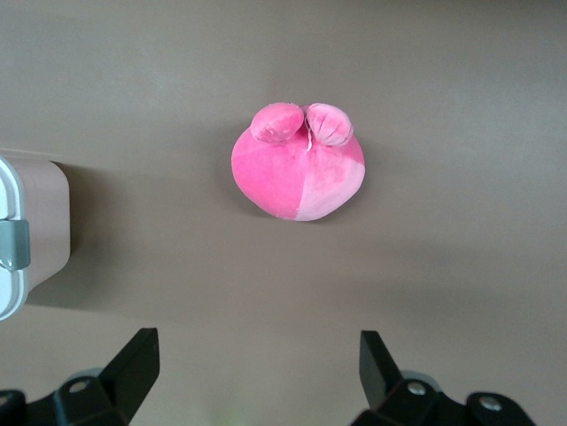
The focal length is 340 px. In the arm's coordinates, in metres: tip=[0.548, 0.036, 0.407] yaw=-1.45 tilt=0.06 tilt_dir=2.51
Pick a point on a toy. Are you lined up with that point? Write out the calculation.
Toy: at (298, 169)
Going straight down, the gripper lands at: (285, 220)
Gap right in the picture ≈ 0.018 m
Gap up in the picture ≈ 0.071 m
Picture right, in the arm's axes = (cos(yaw), sin(yaw)) = (cos(-1.45), sin(-1.45)) = (0.121, -0.993)
Picture up, in the arm's axes = (-sin(yaw), cos(yaw)) = (0.993, 0.121)
Move = gap right * picture right + gap up * picture up = 0.018 * (0.121, -0.993) + 0.071 * (0.993, 0.121) = (0.073, -0.009) m
Target = tip + move = (0.548, 0.036) + (0.073, -0.009) = (0.621, 0.027) m
Distance to move = sqrt(0.073^2 + (-0.009)^2) = 0.074 m
Lined up (within 0.02 m)? 0.074 >= 0.02, so no
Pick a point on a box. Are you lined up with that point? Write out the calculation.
Box: at (27, 240)
Going straight down, the gripper lands at: (285, 220)
Gap right in the picture ≈ -0.327 m
Gap up in the picture ≈ -0.015 m
Picture right, in the arm's axes = (cos(yaw), sin(yaw)) = (cos(-1.45), sin(-1.45)) = (0.121, -0.993)
Picture up, in the arm's axes = (-sin(yaw), cos(yaw)) = (0.993, 0.121)
Move = gap right * picture right + gap up * picture up = -0.327 * (0.121, -0.993) + (-0.015) * (0.993, 0.121) = (-0.054, 0.323) m
Target = tip + move = (0.548, 0.036) + (-0.054, 0.323) = (0.494, 0.359) m
Distance to move = sqrt((-0.054)^2 + 0.323^2) = 0.327 m
Lined up (within 0.02 m)? 0.327 >= 0.02, so no
